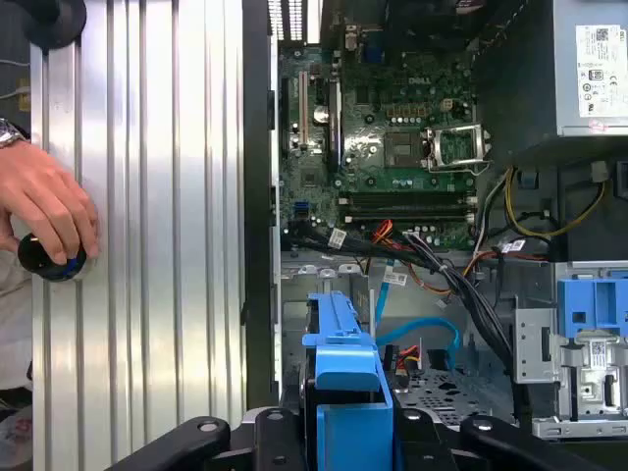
Q: I need the actual distance from the round black button located at (45, 261) to pixel (189, 302), not the on-screen one.
Options: 16 cm | 6 cm | 10 cm | 26 cm
A: 16 cm
Q: Quick one: depth of the round black button located at (45, 261)?
Options: 23 cm | 42 cm
A: 42 cm
Q: Say the depth of pixel (287, 258).
Options: 172 cm | 328 cm | 90 cm | 47 cm
A: 47 cm
Q: Guess how far pixel (129, 54) is from the lens.
Options: 48 cm | 104 cm
A: 48 cm
Q: Need depth of pixel (601, 239) from the camera.
Options: 11 cm | 6 cm | 42 cm | 21 cm
A: 42 cm
